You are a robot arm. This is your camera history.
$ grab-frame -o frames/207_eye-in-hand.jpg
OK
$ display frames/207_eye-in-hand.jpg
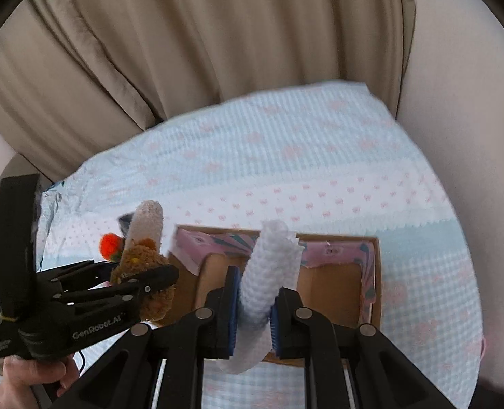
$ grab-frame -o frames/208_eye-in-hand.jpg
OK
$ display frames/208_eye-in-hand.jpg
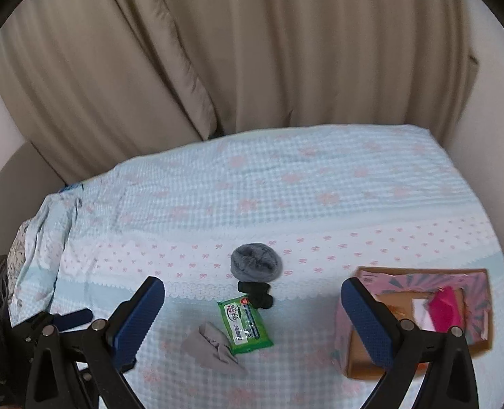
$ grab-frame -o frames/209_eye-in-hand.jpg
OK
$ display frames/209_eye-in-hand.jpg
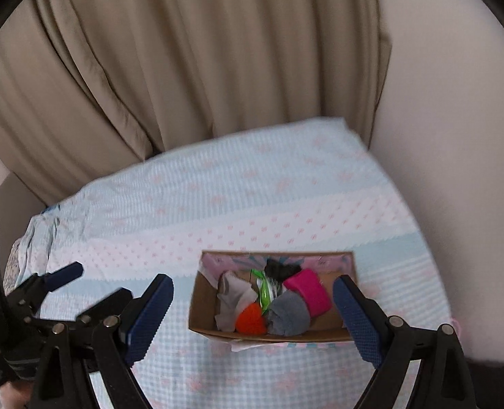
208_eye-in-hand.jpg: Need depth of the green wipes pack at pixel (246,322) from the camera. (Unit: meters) 0.320
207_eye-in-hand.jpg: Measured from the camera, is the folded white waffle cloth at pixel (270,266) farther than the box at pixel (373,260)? No.
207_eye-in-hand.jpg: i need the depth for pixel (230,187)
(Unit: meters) 0.479
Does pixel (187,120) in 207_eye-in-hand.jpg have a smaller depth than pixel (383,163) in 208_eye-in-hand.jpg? No.
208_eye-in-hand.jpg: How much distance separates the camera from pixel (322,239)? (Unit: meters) 0.419
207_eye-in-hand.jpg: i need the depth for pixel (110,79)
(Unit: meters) 0.555
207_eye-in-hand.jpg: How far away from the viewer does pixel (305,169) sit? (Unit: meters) 0.453
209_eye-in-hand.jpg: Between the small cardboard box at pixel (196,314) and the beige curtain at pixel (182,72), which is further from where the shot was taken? beige curtain
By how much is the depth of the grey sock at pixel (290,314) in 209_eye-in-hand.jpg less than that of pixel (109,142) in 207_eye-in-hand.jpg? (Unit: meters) 0.514
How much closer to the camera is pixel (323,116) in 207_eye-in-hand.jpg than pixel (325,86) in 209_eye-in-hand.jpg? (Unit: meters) 0.275
